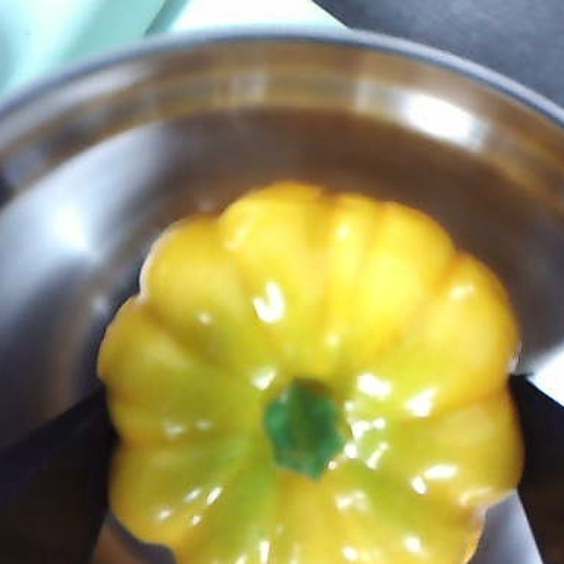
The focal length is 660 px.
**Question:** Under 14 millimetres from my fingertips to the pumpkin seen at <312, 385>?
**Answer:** no

